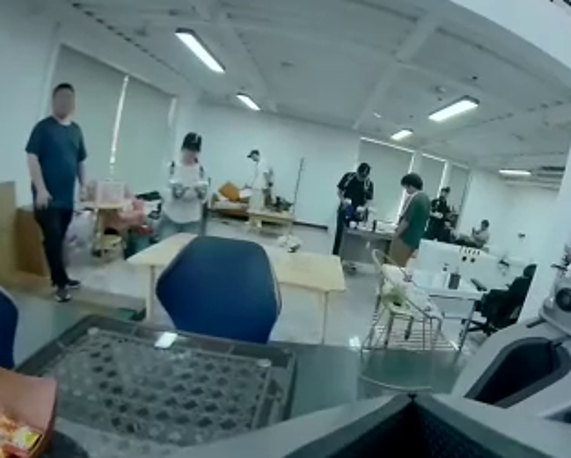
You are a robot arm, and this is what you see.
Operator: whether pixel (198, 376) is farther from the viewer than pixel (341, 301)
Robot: No
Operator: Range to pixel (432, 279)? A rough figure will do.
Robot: The depth is 1.7 metres.
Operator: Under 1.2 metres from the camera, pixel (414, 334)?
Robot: No
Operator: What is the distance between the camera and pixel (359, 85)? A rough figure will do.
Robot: Roughly 4.0 metres.
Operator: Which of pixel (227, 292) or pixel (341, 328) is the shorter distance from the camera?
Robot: Pixel (227, 292) is the nearer one.
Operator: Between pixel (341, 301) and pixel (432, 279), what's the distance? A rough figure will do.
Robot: My estimate is 1.5 metres.
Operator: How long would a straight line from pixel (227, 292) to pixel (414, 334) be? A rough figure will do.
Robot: approx 1.7 metres
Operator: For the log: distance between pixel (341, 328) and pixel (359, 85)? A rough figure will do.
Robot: Around 3.6 metres.
